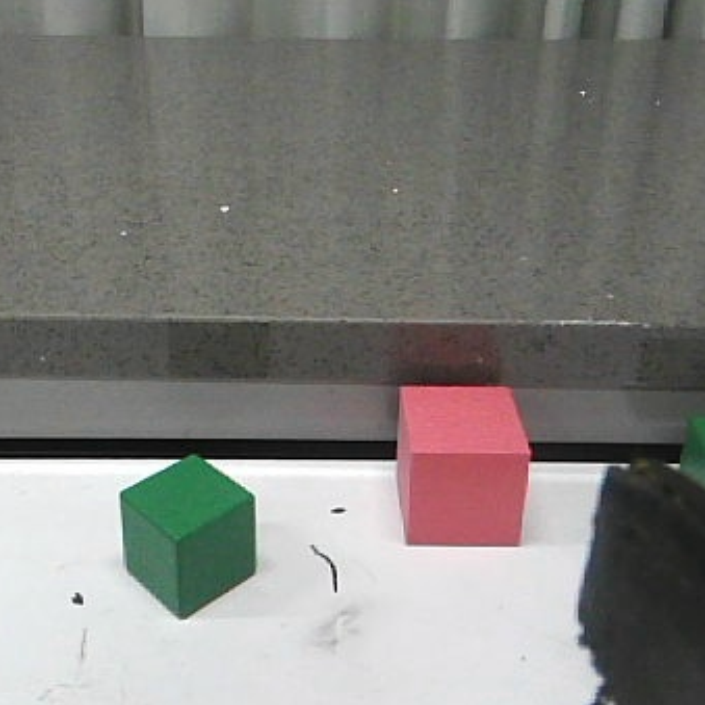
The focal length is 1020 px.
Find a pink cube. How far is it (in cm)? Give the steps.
Location: (462, 446)
Endpoints: (463, 387), (463, 543)
Apparent size = 543 - 387 = 156 px
Actual size ≈ 8.1 cm
Depth = focal length * actual size / apparent size = 1020 * 8.1 / 156 = 53.0 cm
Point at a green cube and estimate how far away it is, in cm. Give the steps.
Location: (190, 518)
Endpoints: (130, 569), (249, 493)
Apparent size = sqrt((249 - 130)^2 + (569 - 493)^2) = 141 px
Actual size ≈ 7.2 cm
Depth = focal length * actual size / apparent size = 1020 * 7.2 / 141 = 52.1 cm
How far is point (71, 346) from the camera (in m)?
0.566
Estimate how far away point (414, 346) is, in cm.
56.0
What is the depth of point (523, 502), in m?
0.519
